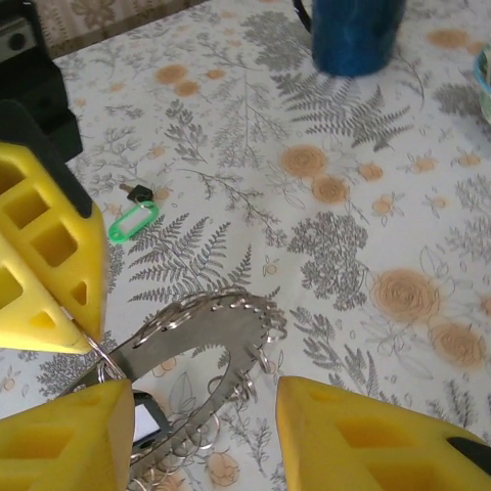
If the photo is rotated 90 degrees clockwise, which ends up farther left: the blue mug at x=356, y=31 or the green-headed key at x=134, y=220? The green-headed key
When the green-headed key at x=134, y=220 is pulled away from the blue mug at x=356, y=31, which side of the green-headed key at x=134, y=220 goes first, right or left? Left
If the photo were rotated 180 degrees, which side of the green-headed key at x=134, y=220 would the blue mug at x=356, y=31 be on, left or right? Left
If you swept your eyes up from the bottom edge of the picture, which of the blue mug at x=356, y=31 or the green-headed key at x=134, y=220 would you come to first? The green-headed key
